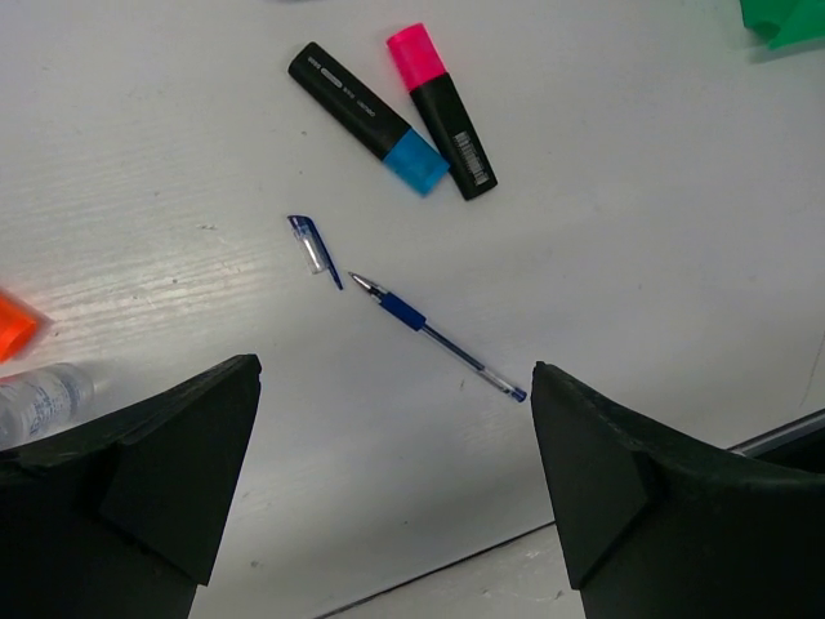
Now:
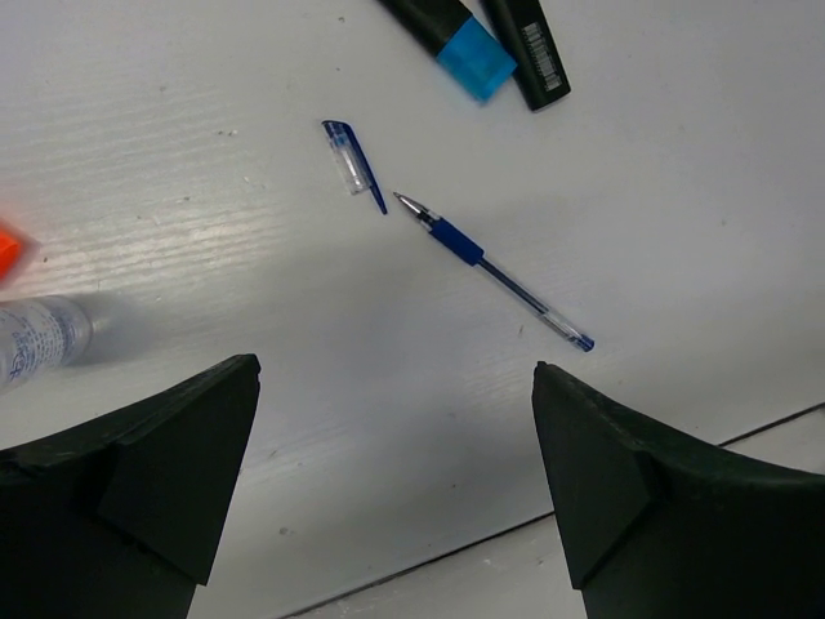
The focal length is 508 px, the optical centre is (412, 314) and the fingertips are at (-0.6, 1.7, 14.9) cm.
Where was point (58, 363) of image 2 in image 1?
[66, 421]
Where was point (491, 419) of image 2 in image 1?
[437, 462]
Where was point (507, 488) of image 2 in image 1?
[452, 524]
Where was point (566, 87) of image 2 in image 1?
[493, 181]
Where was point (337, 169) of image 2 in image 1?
[300, 254]
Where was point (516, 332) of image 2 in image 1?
[457, 386]
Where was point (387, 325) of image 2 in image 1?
[344, 382]
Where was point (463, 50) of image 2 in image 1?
[404, 156]
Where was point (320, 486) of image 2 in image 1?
[287, 523]
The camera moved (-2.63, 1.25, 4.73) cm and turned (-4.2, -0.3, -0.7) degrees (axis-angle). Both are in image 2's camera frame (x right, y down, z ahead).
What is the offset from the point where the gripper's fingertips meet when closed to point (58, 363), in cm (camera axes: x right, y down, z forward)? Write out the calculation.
In image 1: (66, 421)
Lens distortion: small, but the point shifts too little to triangulate reliably
Depth ≈ 20.2 cm
Right of the camera ≈ -14.3 cm
Down from the camera ≈ 2.0 cm
Offset = (right, down, depth) − fingertips = (-14.3, 2.0, 20.2) − (-0.6, 1.7, 14.9) = (-13.7, 0.3, 5.3) cm
If I closed now, would that point be between the fingertips? no
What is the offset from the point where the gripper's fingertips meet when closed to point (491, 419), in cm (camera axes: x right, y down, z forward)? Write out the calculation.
In image 1: (437, 462)
Lens distortion: small
With the camera's turn undone = (437, 462) rotated by (4.2, 0.3, 0.7) degrees = (438, 423)
Disparity in x = 438 − 491 = -53 px
Pixels from centre = 438 − 412 = 26 px
Depth = (focal length × move right − pixels from centre × move ahead) ÷ disparity = (508 × (-2.63) − 26 × 4.73) ÷ (-53) = (-1336.04 − 122.98) ÷ (-53) = -1459.02 ÷ (-53) = 27.5 cm
Right of the camera = (x − centre x) × depth ÷ focal length = (491 − 412) × 27.5 ÷ 508 = 4.3 cm
Down from the camera = (y − centre y) × depth ÷ focal length = (419 − 314) × 27.5 ÷ 508 = 5.7 cm
Offset = (right, down, depth) − fingertips = (4.3, 5.7, 27.5) − (-0.6, 1.7, 14.9) = (4.9, 4.0, 12.6) cm
If I closed now, would that point be between the fingertips? no
